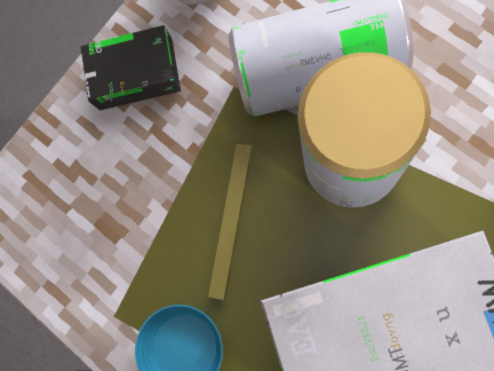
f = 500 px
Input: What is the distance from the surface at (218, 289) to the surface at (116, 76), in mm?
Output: 188 millimeters
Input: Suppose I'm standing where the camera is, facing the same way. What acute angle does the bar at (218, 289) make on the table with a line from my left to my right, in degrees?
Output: 80°
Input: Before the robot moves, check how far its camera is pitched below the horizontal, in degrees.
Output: 75°
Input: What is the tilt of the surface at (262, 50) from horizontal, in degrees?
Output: 6°
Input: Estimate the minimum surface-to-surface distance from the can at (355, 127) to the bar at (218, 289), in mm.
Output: 42 millimeters
